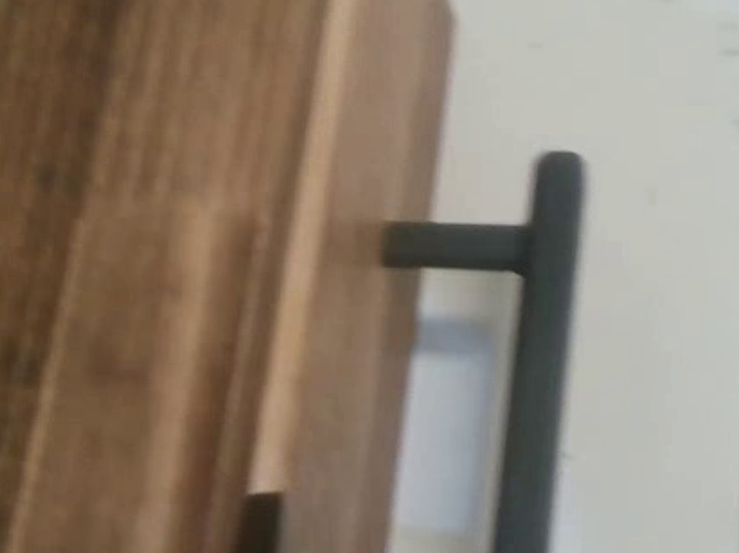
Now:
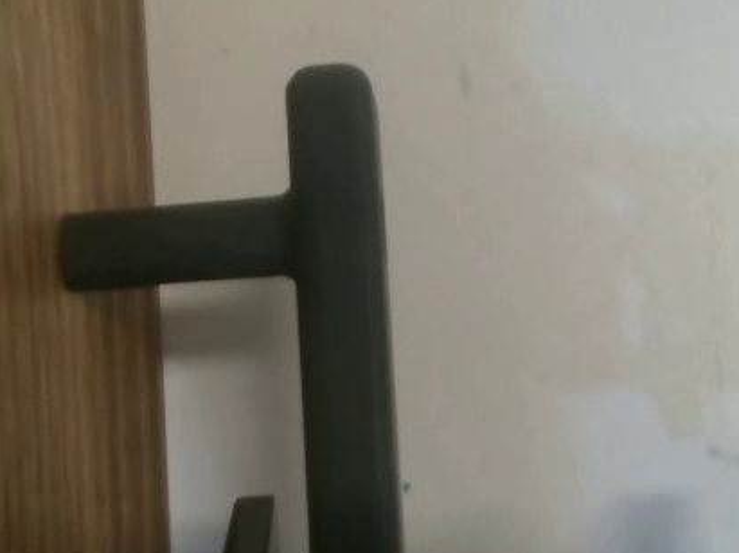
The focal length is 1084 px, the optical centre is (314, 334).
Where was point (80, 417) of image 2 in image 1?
[375, 344]
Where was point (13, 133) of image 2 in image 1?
[376, 166]
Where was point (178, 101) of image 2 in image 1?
[456, 188]
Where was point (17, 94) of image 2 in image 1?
[381, 147]
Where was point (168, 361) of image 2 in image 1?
[420, 353]
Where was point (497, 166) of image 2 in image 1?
[668, 252]
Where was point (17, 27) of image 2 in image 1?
[386, 112]
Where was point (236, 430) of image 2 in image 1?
[459, 404]
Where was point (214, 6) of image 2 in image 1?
[489, 131]
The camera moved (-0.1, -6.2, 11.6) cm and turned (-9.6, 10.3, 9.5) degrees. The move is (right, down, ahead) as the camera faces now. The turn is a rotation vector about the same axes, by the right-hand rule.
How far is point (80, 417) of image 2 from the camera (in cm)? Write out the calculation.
Same point in image 1: (375, 344)
Lens distortion: small
Corrected for the turn = (375, 344) rotated by (9.6, -10.3, -9.5) degrees = (165, 167)
Shift in y = 167 - 417 = -250 px
Pixels from centre = 167 - 334 = -167 px
Depth = (focal length * move down - pixels from centre * move ahead) / shift = (1084 * (-6.2) - (-167) * 11.6) / (-250) = (-6720.8 - (-1937.2)) / (-250) = -4783.6 / (-250) = 19.1 cm
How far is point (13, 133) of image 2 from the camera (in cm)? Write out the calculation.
Same point in image 1: (376, 166)
Lens distortion: small
Corrected for the turn = (376, 166) rotated by (9.6, -10.3, -9.5) degrees = (133, -21)
Shift in y = -21 - 133 = -154 px
Pixels from centre = -21 - 334 = -355 px
Depth = (focal length * move down - pixels from centre * move ahead) / shift = (1084 * (-6.2) - (-355) * 11.6) / (-154) = (-6720.8 - (-4118)) / (-154) = -2602.8 / (-154) = 16.9 cm
